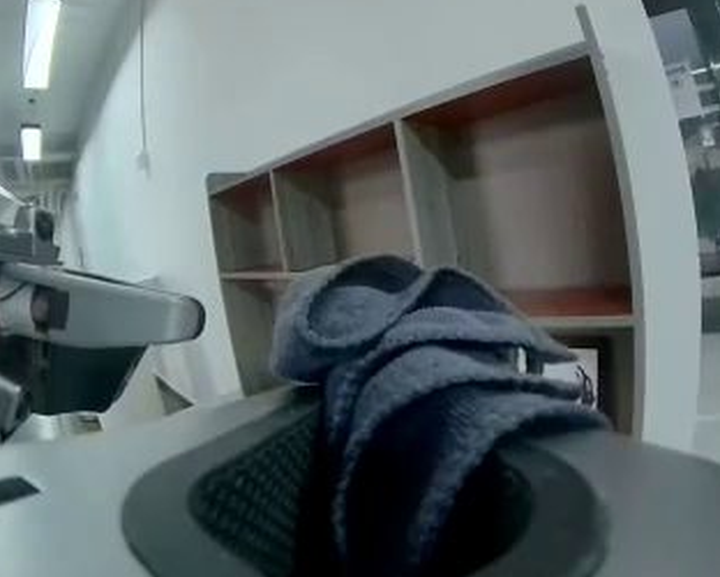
The photo places pixel (425, 3) at a depth of 47.4 cm.
Pixel (171, 98) has a depth from the camera of 124.9 cm.
Taking pixel (661, 273) as the reference, pixel (158, 19) is farther away by 93.2 cm.
From the lens, pixel (56, 301) is about 14.0 cm away.
